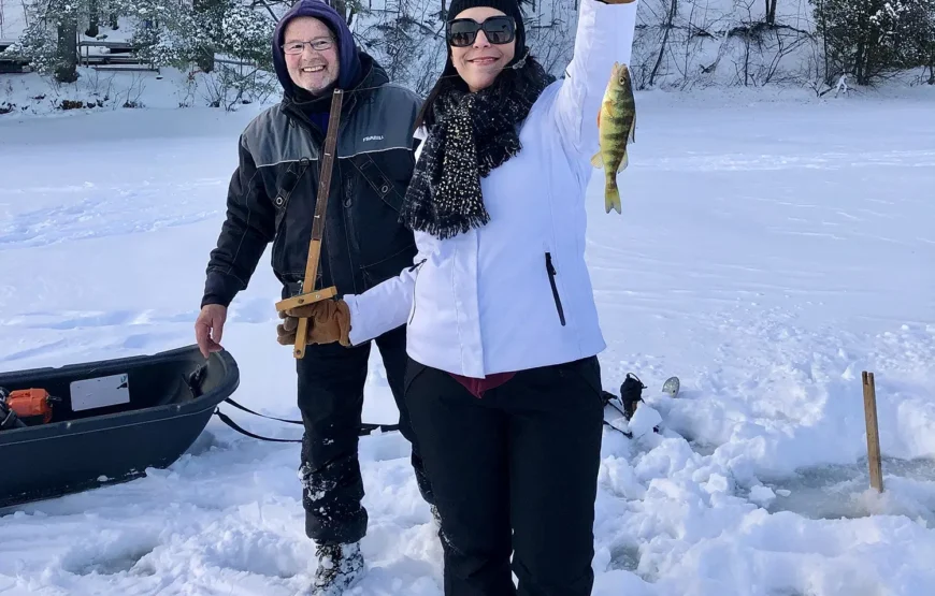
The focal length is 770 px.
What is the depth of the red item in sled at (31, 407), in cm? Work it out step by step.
Opposite edges: (7, 405), (51, 405)
Actual size ≈ 19.1 cm
Size in pixels = 51 - 7 = 44 px
Depth = focal length · actual size / size in pixels = 770 · 19.1 / 44 = 334.3 cm
